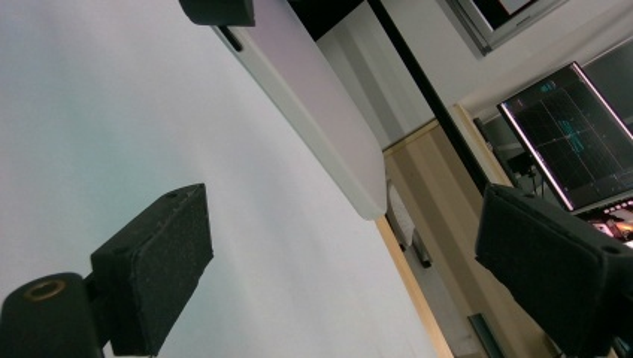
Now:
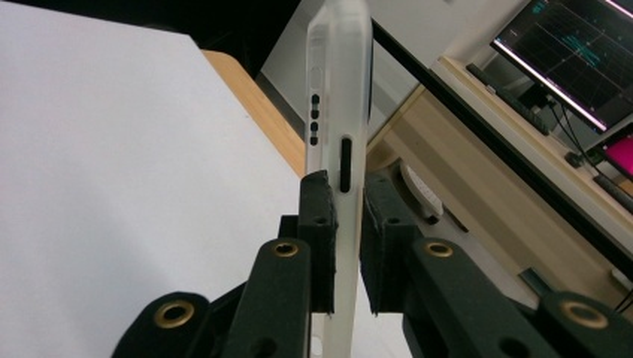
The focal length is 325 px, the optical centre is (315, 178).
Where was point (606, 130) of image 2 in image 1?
[573, 210]
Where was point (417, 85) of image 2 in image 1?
[427, 122]
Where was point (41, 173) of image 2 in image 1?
[181, 106]
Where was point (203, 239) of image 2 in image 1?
[289, 205]
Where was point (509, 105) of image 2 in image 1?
[500, 163]
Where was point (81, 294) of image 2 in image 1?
[213, 222]
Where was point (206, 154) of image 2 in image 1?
[290, 131]
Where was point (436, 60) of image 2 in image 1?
[452, 105]
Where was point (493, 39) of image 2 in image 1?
[501, 102]
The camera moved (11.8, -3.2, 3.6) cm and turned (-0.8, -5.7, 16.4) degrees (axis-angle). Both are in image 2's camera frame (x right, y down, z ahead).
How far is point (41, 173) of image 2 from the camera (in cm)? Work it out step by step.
Match in image 1: (181, 106)
Lens distortion: small
Corrected for the turn = (181, 106) rotated by (0.8, 5.7, -16.4) degrees = (202, 139)
Disparity in x = 202 − 41 = 161 px
Pixels from centre = 202 − 315 = -113 px
Depth = (focal length × move right − pixels from centre × move ahead) / disparity = (325 × 11.8 − (-113) × 3.6) / 161 = (3835 − (-406.8)) / 161 = 4241.8 / 161 = 26.3 cm
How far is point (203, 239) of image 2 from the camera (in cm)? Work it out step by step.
Match in image 1: (289, 205)
Lens distortion: small
Corrected for the turn = (289, 205) rotated by (0.8, 5.7, -16.4) degrees = (329, 202)
Disparity in x = 329 − 203 = 126 px
Pixels from centre = 329 − 315 = 14 px
Depth = (focal length × move right − pixels from centre × move ahead) / disparity = (325 × 11.8 − 14 × 3.6) / 126 = (3835 − 50.4) / 126 = 3784.6 / 126 = 30.0 cm
